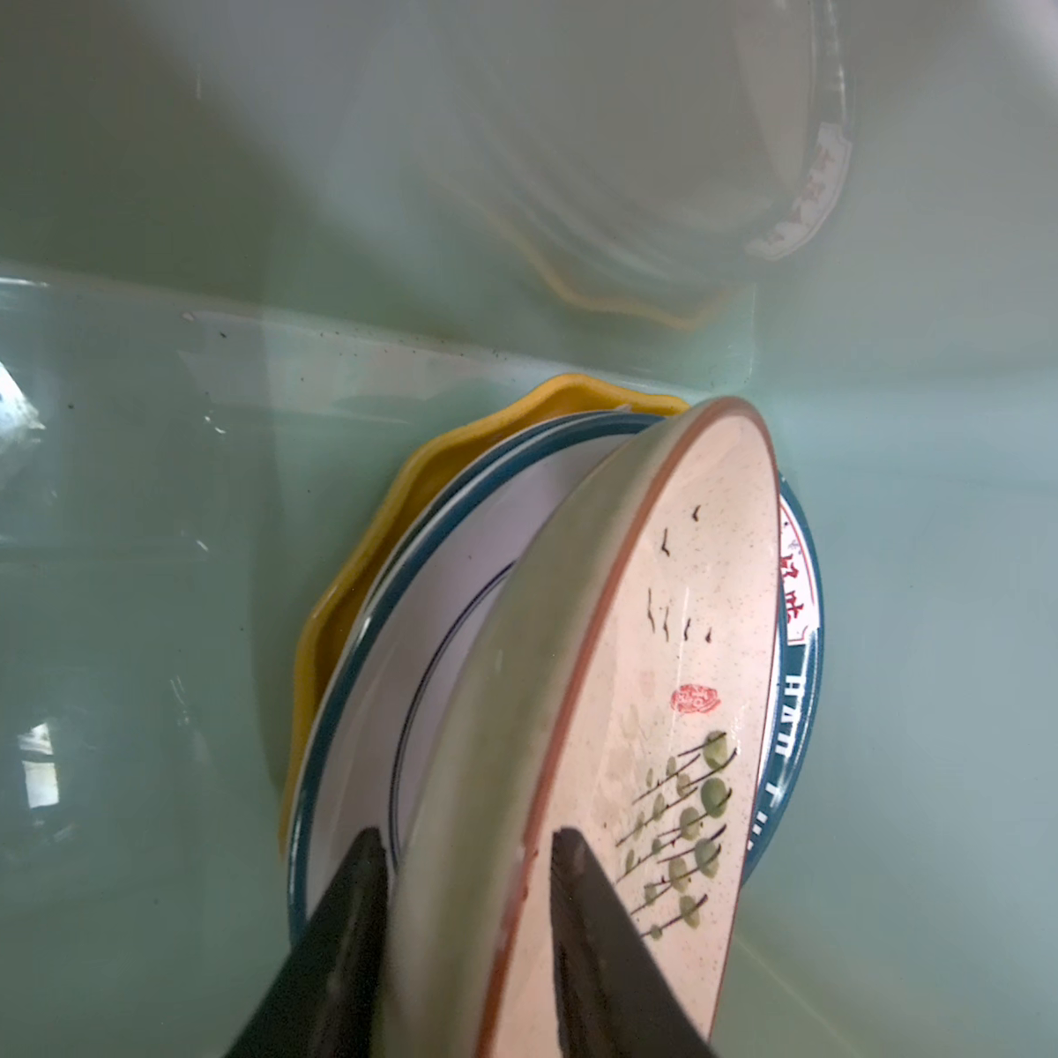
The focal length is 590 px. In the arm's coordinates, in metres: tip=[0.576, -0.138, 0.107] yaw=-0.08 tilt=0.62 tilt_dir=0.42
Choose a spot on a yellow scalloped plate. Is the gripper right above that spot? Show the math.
Yellow scalloped plate: at (569, 394)
Going straight down, the gripper lands at: (331, 700)
Error right in the picture ≈ 0.075 m
Error up in the picture ≈ 0.068 m
Picture right, in the arm's axes = (cos(yaw), sin(yaw)) = (cos(-0.08), sin(-0.08)) = (0.997, -0.080)
Picture up, in the arm's axes = (-sin(yaw), cos(yaw)) = (0.080, 0.997)
Move = error right × picture right + error up × picture up = 0.075 × (0.997, -0.080) + 0.068 × (0.080, 0.997) = (0.080, 0.062) m
Goal = tip + move = (0.576, -0.138) + (0.080, 0.062) = (0.656, -0.076) m
Distance to move = √(0.080² + 0.062²) = 0.101 m
Lined up (within 0.02 m)? 0.101 ≥ 0.02, so no
